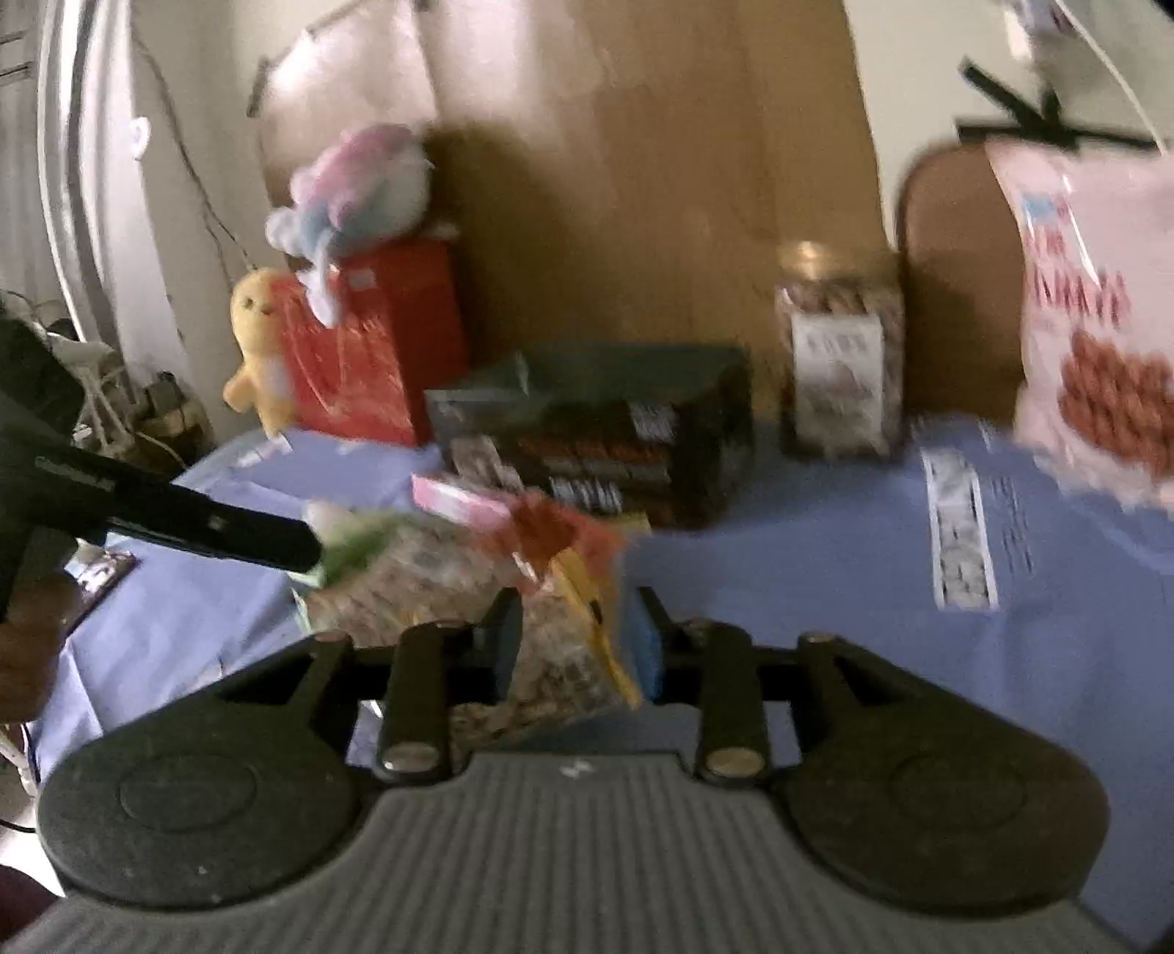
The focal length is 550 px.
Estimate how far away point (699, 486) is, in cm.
29.6
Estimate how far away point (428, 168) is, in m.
0.475
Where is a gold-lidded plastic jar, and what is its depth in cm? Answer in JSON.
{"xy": [837, 299], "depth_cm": 31.7}
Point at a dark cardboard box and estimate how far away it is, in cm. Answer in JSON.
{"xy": [613, 428], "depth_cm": 30.3}
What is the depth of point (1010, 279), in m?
0.291
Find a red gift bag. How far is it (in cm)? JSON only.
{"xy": [360, 376], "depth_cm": 51.9}
